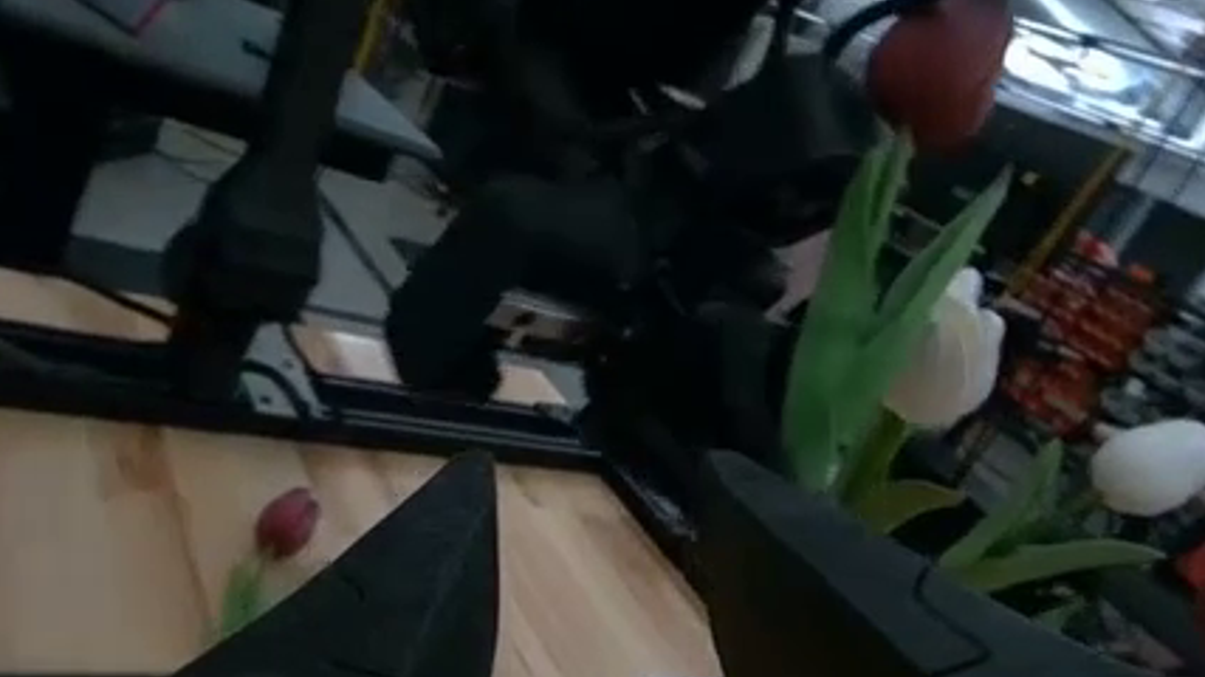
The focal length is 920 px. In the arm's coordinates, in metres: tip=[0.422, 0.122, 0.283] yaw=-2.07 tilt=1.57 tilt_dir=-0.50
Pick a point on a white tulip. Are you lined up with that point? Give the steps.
White tulip: at (1161, 464)
Where the gripper would land if lowered vertically: below the image
Offset right in the image ≈ 0.269 m
Offset up in the image ≈ 0.221 m
Image right, in the arm's axes = (cos(yaw), sin(yaw)) = (cos(-2.07), sin(-2.07)) = (-0.479, -0.878)
Image up, in the arm's axes = (-sin(yaw), cos(yaw)) = (0.878, -0.479)
Move = offset right * image right + offset up * image up = 0.269 * (-0.479, -0.878) + 0.221 * (0.878, -0.479) = (0.065, -0.342) m
New position = tip + move = (0.422, 0.122) + (0.065, -0.342) = (0.487, -0.220) m
Distance to move = sqrt(0.065^2 + (-0.342)^2) = 0.348 m
Lined up (within 0.02 m)? 0.348 >= 0.02, so no
